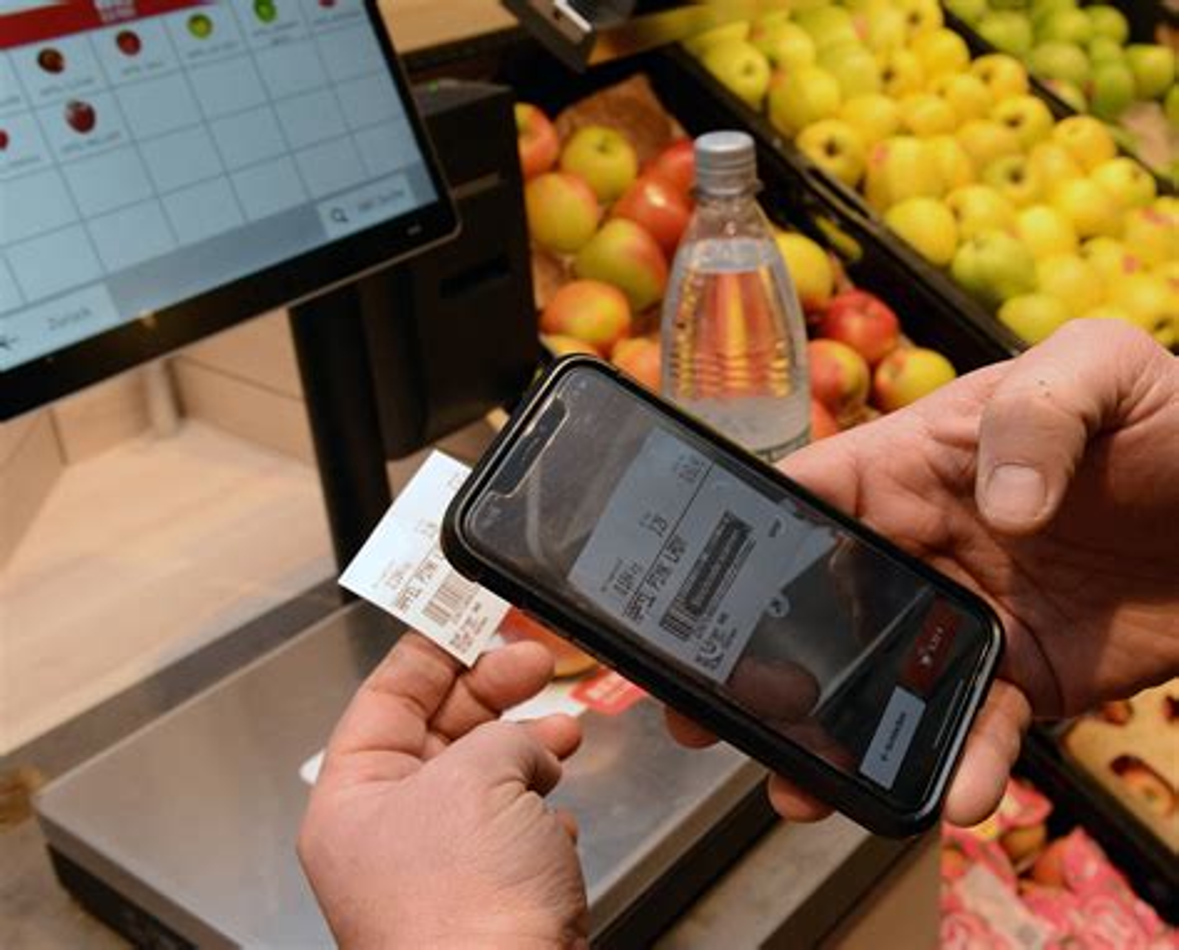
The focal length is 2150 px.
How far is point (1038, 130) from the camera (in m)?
1.43
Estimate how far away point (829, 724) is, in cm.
86.4
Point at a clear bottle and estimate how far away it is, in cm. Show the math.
Pixel: (735, 312)
Opposite edges: (712, 133), (752, 451)
Apparent span = sqrt((752 - 712)**2 + (451 - 133)**2) = 321 px
Physical span ~ 17.5 cm
Depth = focal length * physical span / apparent span = 2150 * 17.5 / 321 = 117.2 cm
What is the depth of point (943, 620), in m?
0.90
